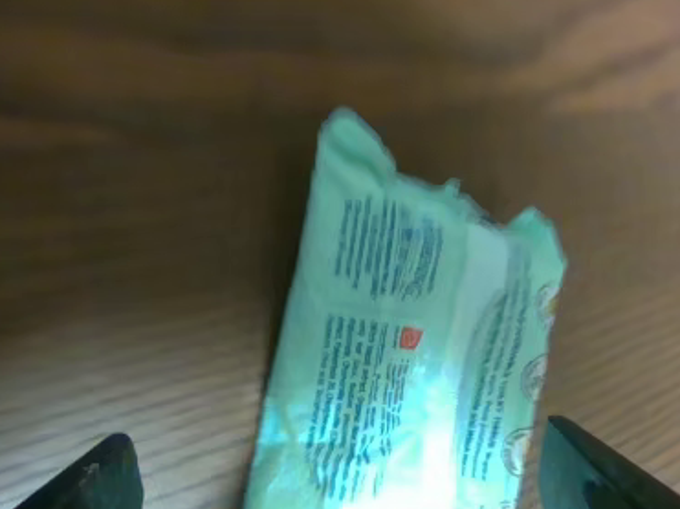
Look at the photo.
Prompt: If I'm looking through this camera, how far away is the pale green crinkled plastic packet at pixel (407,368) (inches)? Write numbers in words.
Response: five inches

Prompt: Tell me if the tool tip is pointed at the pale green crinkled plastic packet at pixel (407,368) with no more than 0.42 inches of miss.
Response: no

